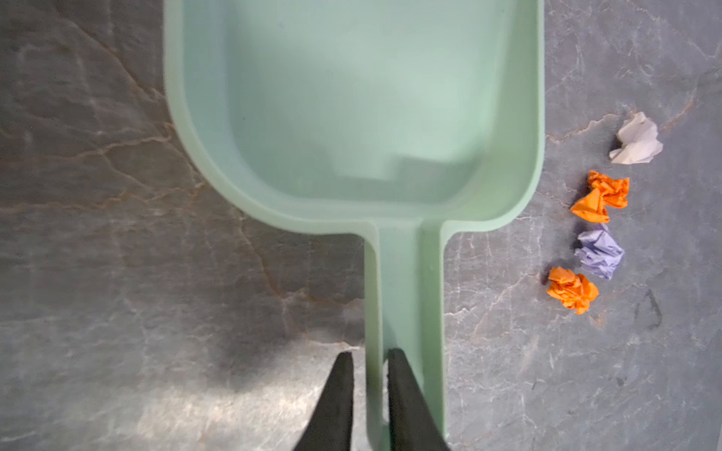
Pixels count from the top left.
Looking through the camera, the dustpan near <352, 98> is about 110 mm away.
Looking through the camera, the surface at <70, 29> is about 78 mm away.
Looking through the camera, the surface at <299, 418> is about 111 mm away.
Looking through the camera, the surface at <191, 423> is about 95 mm away.
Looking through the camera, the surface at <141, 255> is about 87 mm away.
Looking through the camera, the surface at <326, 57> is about 106 mm away.
